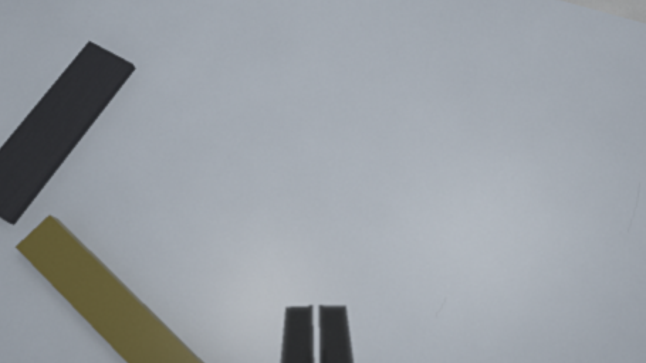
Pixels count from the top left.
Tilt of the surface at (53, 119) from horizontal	0°
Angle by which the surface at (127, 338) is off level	0°
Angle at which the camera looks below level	72°
